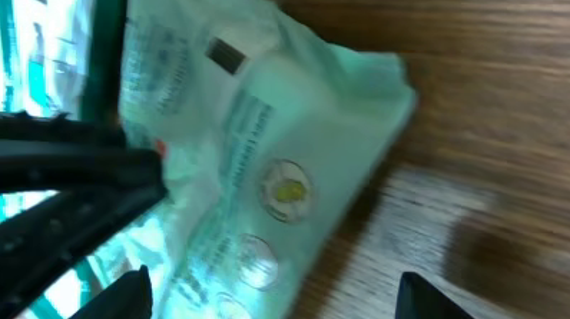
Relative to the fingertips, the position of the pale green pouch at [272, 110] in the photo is higher.
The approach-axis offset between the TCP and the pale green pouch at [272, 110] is 1.5 cm.
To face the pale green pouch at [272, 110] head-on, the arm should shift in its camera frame up.
